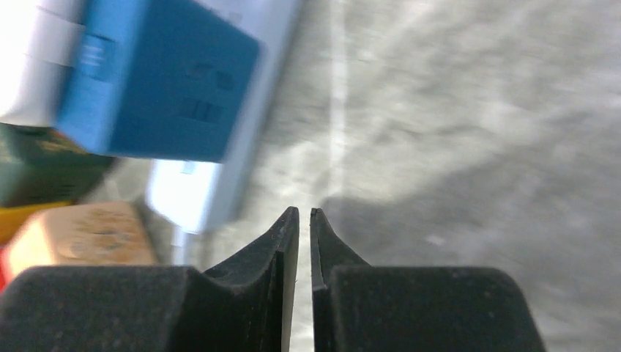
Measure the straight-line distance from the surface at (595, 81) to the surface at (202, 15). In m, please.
That's roughly 0.144m.

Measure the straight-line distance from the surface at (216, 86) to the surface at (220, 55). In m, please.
That's roughly 0.012m.

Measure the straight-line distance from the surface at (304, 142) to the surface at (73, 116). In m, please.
That's roughly 0.098m.

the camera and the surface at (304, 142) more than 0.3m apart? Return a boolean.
false

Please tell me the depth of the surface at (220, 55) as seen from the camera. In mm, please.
It's roughly 126mm from the lens.

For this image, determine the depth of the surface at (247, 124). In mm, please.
I'd estimate 160mm.

